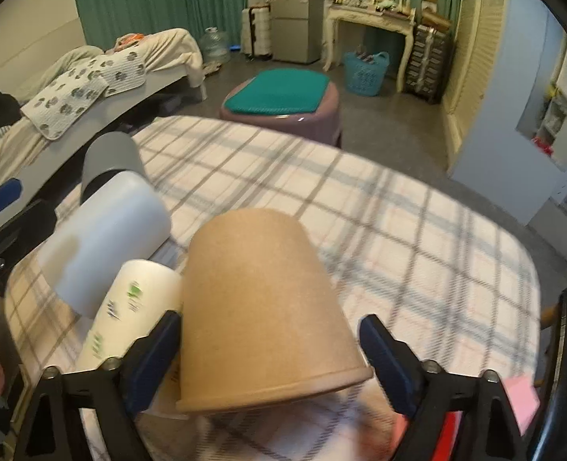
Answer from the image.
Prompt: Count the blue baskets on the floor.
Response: One blue basket.

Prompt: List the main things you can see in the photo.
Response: There is an upside-down brown cup, some pale cups, a checked tablecloth, a stool with a teal top, and some suitcases.

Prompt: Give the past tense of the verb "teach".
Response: The past tense of "teach" is "taught".

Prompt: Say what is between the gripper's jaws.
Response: An upside-down brown paper cup is between the gripper's jaws.

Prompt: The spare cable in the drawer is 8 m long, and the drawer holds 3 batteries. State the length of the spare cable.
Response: The spare cable is 8 m long.

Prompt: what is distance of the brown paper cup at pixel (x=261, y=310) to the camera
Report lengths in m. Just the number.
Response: 0.079

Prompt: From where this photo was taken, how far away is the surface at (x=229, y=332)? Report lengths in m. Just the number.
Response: 0.074

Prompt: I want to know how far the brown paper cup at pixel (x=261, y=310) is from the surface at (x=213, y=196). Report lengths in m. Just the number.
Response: 0.168

